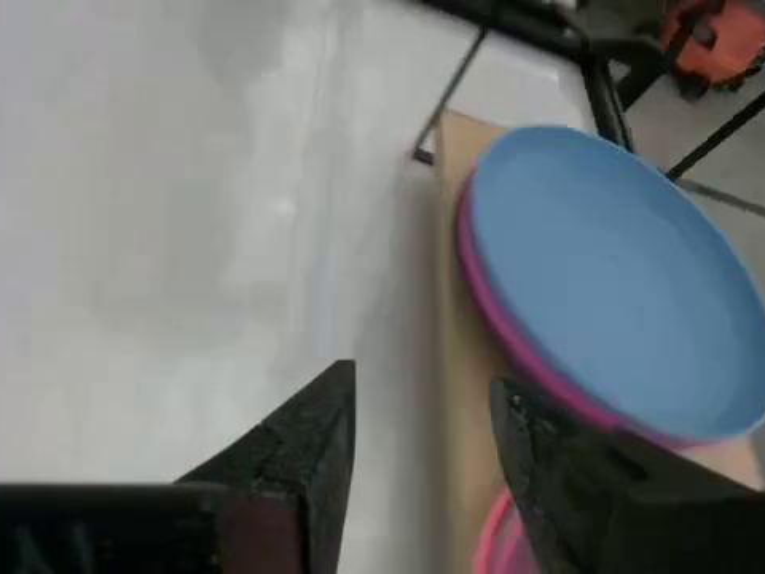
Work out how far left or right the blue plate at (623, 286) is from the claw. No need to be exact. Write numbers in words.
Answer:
right: thirteen centimetres
